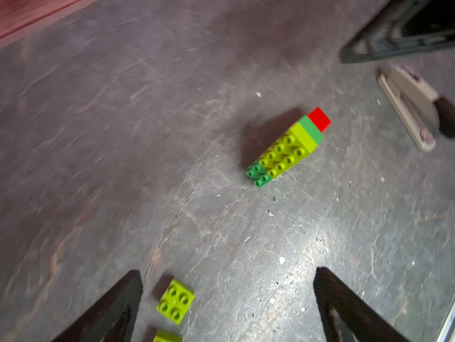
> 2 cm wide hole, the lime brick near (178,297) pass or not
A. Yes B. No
B
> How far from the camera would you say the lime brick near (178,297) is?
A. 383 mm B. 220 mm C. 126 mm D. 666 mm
B
